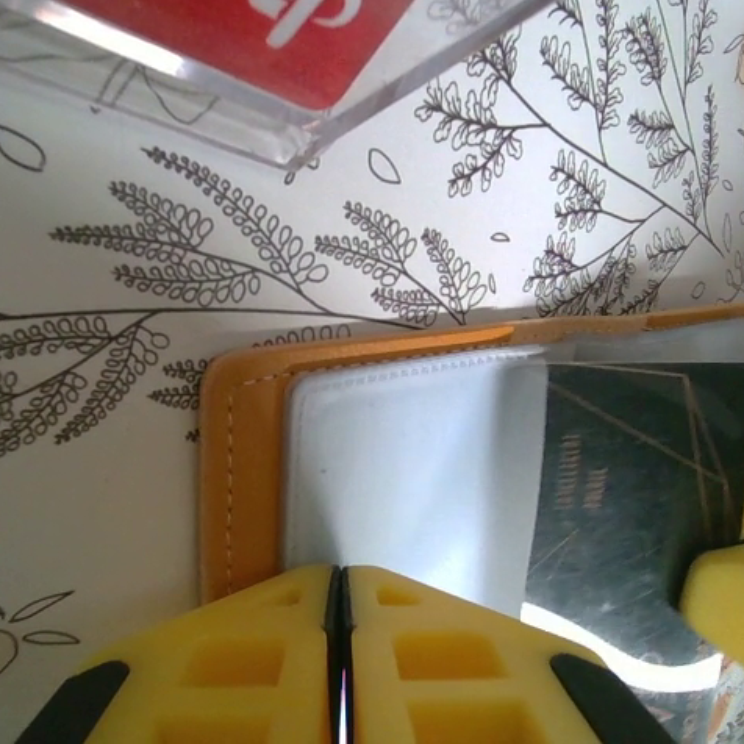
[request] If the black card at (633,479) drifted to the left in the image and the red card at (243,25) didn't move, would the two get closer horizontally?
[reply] yes
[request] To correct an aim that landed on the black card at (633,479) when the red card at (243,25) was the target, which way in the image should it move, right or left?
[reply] left
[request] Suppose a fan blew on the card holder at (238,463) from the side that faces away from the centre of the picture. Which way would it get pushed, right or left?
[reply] right
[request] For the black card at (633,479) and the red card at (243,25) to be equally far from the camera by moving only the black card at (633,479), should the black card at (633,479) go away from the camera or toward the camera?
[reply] toward the camera
